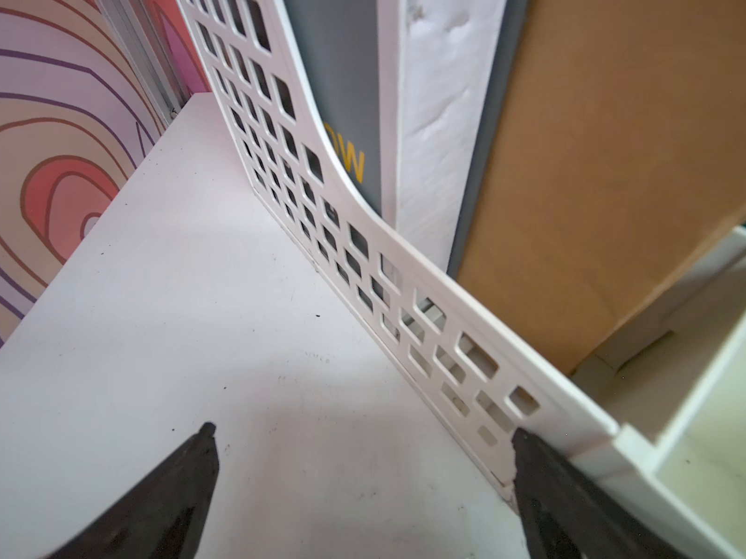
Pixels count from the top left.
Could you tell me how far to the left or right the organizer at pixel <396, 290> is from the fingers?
Around 1.4 centimeters right.
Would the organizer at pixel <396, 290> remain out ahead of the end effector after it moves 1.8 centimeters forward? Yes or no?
yes
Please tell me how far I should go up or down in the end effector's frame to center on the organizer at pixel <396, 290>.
Shift 2.9 centimeters up to line up.
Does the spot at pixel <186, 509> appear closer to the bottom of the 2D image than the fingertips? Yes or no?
Yes.
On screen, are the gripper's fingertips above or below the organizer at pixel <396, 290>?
The gripper's fingertips appear below the organizer at pixel <396, 290> in the shot.
